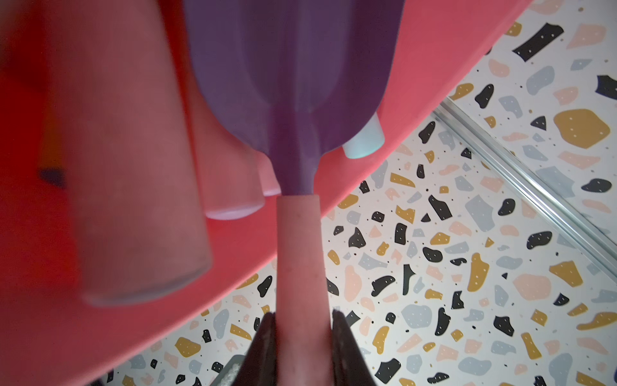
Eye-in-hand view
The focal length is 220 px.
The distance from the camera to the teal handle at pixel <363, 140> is 0.12 m.
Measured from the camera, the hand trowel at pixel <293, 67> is 0.08 m away.
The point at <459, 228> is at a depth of 0.46 m.
